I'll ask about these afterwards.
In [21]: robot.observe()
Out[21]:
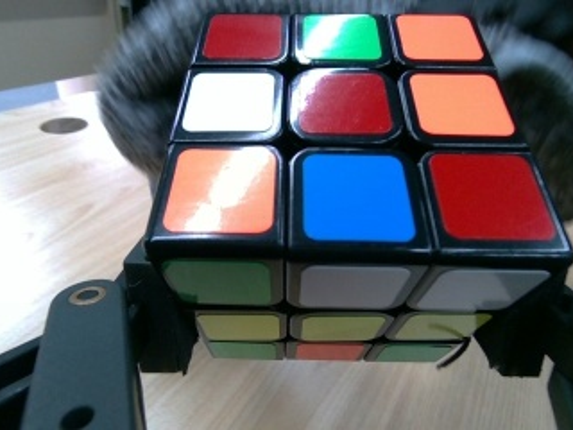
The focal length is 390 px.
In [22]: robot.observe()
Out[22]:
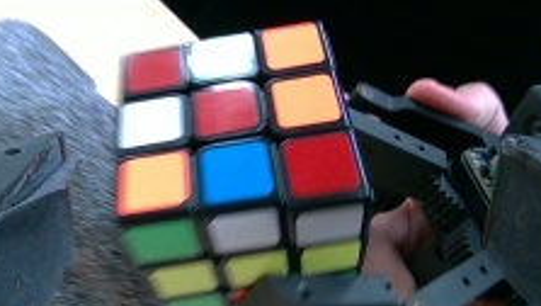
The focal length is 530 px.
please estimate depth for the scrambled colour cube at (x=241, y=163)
about 12.5 cm
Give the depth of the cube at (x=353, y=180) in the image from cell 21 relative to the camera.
about 6.7 cm
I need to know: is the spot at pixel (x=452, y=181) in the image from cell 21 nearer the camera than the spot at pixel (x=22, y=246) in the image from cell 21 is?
yes
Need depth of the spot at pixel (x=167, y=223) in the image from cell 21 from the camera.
about 6.3 cm
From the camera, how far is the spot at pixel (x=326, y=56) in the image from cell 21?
about 8.3 cm
